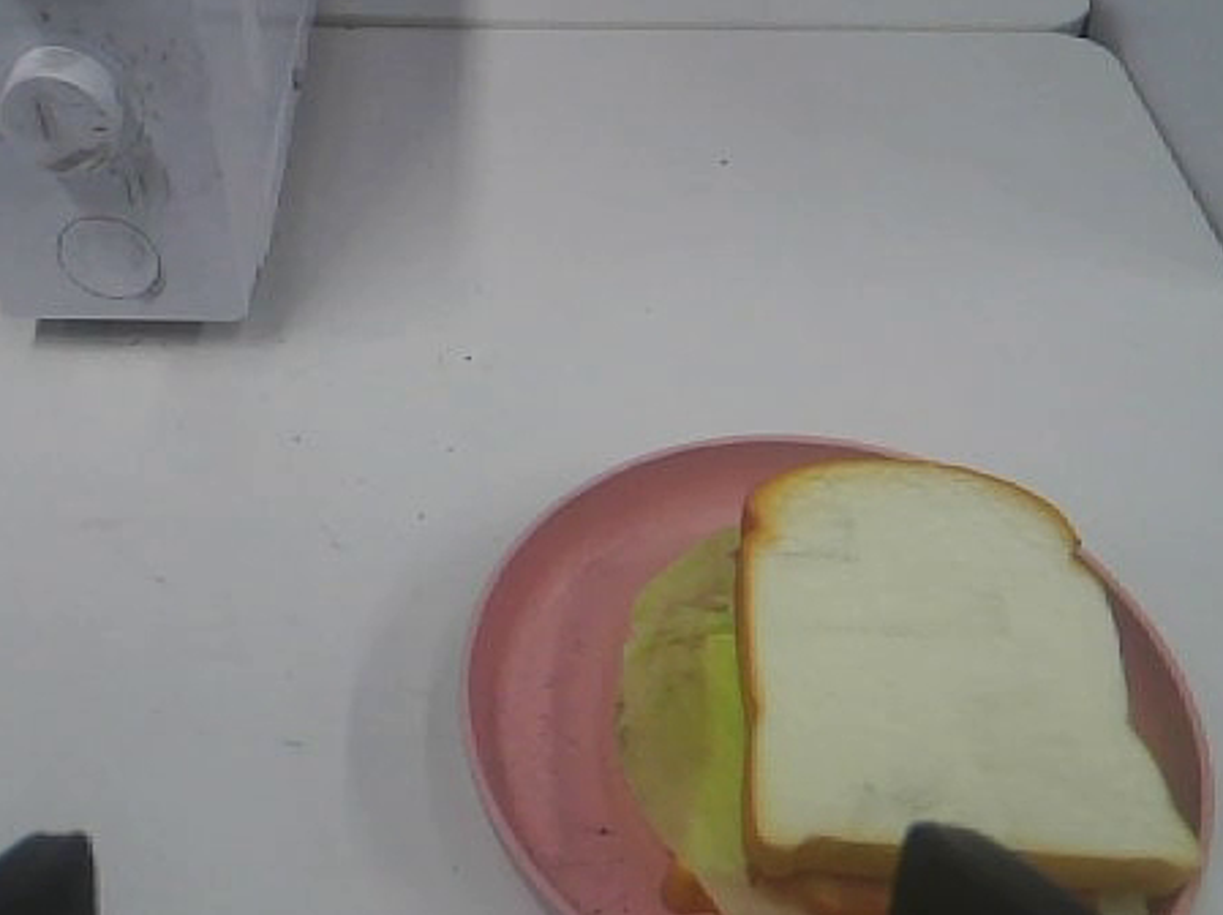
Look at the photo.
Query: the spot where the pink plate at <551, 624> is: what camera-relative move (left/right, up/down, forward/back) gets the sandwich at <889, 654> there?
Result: left 0.090 meters / up 0.006 meters / forward 0.062 meters
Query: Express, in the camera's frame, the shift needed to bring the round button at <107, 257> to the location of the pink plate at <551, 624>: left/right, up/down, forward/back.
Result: right 0.158 meters / down 0.131 meters / back 0.056 meters
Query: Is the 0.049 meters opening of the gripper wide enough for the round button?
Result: yes
